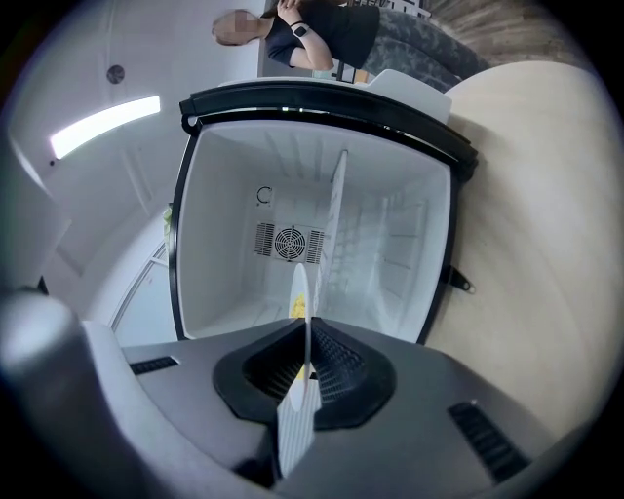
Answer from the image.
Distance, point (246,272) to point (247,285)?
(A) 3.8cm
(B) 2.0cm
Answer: A
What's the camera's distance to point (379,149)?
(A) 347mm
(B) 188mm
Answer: B
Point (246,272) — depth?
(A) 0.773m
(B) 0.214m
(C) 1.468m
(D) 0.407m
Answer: D
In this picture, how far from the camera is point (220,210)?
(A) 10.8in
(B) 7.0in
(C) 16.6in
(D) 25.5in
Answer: A
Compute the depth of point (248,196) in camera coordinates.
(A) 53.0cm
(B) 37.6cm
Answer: B
